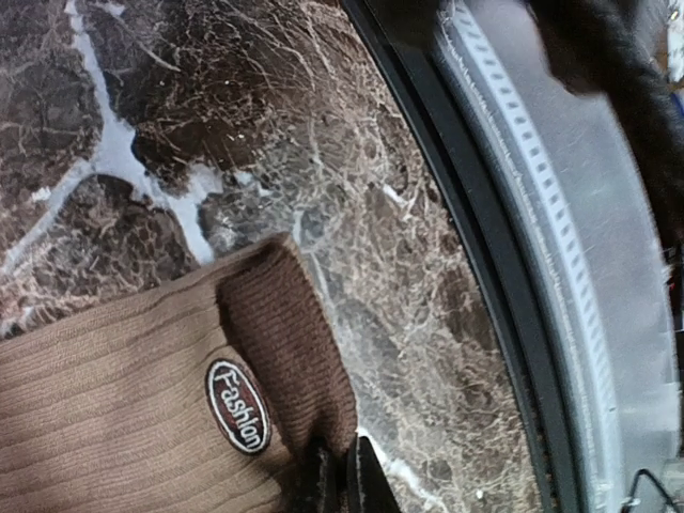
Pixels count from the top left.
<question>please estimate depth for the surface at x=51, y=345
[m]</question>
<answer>Its depth is about 0.064 metres.</answer>
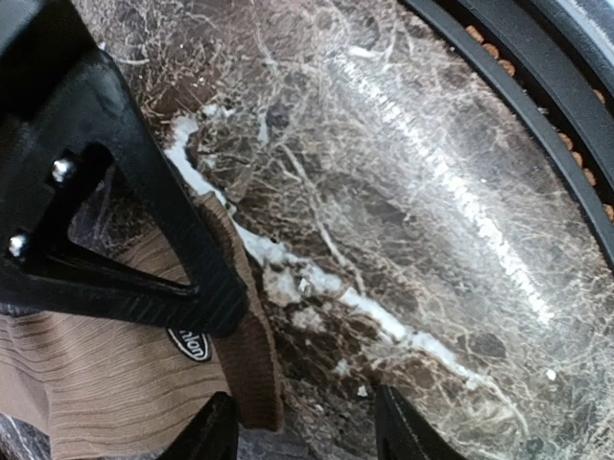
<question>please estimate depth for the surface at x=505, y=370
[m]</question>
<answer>Its depth is about 0.091 metres.</answer>
